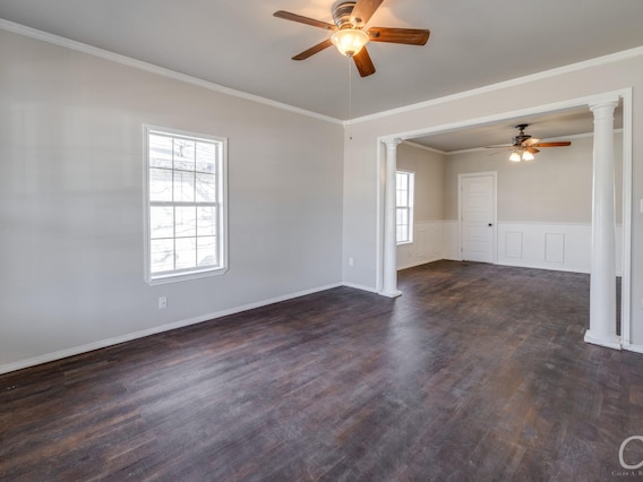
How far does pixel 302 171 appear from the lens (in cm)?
492

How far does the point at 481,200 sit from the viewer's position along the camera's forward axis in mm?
7795

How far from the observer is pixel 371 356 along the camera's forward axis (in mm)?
2955

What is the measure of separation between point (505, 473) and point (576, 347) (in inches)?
82.5

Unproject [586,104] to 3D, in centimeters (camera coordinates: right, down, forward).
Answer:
(262, -135, 313)

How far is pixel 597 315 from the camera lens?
316 centimetres

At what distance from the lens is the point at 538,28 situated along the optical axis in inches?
101

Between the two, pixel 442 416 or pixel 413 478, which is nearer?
pixel 413 478

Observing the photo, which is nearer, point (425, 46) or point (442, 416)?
point (442, 416)

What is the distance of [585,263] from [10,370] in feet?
28.3

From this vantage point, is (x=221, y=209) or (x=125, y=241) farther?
(x=221, y=209)

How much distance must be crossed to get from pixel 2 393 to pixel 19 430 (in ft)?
2.15

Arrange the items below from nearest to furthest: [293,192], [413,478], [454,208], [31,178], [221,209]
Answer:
1. [413,478]
2. [31,178]
3. [221,209]
4. [293,192]
5. [454,208]

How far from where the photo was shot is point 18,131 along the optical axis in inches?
110

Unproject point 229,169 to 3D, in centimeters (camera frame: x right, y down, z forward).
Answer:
(-113, -88, 408)

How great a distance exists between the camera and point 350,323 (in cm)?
385

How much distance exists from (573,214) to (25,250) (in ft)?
27.9

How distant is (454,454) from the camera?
176cm

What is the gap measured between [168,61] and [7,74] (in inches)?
48.7

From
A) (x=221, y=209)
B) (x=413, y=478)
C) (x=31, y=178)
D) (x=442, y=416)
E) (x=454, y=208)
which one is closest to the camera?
(x=413, y=478)

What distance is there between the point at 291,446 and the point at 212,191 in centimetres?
300

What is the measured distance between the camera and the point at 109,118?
3.20 m

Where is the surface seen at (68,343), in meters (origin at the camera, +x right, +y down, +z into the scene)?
(-2.28, 0.93, 3.07)
